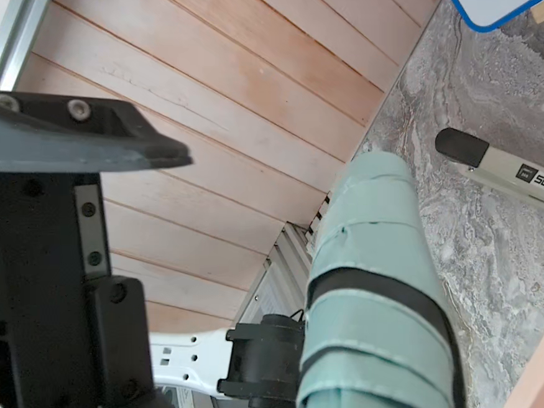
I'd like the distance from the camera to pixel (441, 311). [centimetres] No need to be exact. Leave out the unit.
8
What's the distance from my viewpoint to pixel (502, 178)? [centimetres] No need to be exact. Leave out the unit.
35
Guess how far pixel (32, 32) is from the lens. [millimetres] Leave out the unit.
583
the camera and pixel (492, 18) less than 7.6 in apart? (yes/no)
no
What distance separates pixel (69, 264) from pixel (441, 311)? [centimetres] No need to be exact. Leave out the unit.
15
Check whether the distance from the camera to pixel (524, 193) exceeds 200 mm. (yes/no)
yes
